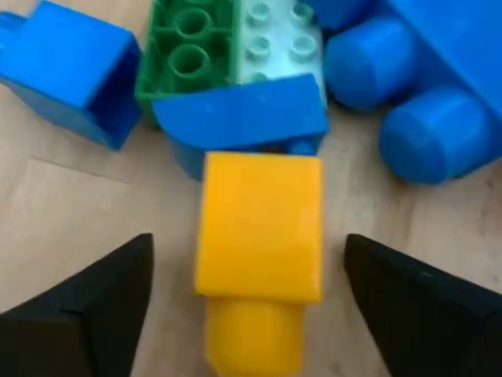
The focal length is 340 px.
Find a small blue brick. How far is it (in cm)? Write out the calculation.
Pixel: (260, 116)
Edge pixels: (171, 141), (325, 111)
Apparent span = √((325 - 171)² + (141 - 111)²) = 157 px
Physical span ≈ 4.4 cm
Depth = focal length · physical span / apparent span = 340 · 4.4 / 157 = 9.5 cm
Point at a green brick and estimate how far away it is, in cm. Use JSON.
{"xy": [188, 64], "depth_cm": 11.8}
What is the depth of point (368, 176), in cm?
11.8
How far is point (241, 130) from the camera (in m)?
0.094
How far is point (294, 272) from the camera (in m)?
0.079
